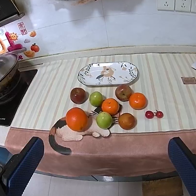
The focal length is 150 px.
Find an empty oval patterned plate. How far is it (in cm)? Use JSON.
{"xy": [82, 77], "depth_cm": 70.2}
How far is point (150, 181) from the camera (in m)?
0.881
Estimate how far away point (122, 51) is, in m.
0.804
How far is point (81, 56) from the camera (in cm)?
84.3
